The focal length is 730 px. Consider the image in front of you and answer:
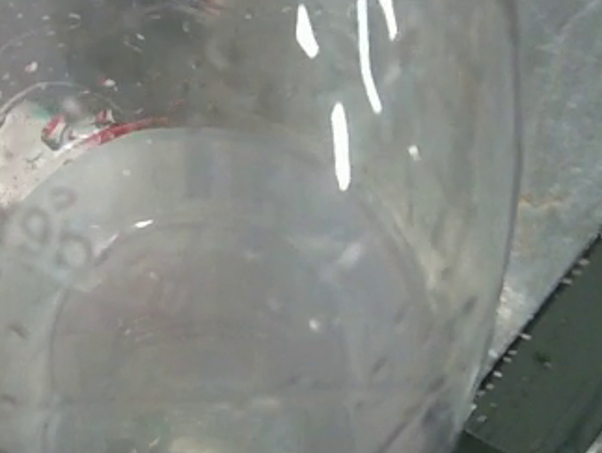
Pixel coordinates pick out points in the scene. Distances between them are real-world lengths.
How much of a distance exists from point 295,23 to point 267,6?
13 mm

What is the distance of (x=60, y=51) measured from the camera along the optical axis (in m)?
0.258

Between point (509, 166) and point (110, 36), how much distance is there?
185 millimetres

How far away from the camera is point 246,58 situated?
0.918ft

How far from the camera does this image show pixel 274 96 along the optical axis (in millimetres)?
283

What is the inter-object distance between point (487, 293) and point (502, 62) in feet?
0.338

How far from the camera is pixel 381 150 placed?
0.305m

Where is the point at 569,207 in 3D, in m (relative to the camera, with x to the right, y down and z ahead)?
(0.122, -0.008, 0.350)

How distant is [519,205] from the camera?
1.126ft

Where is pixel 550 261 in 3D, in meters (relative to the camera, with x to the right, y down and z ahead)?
(0.113, 0.016, 0.349)

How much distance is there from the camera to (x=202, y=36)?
273 mm

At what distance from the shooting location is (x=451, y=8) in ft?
1.067

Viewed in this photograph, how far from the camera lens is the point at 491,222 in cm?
33.8

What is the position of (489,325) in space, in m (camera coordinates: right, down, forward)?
(0.084, 0.045, 0.341)

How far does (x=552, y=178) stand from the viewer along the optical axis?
1.138ft
